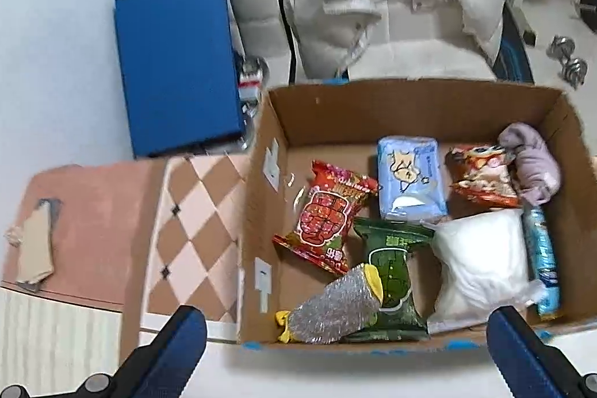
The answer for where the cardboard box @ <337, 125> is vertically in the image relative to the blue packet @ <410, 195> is up.
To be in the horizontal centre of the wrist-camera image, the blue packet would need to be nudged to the left.
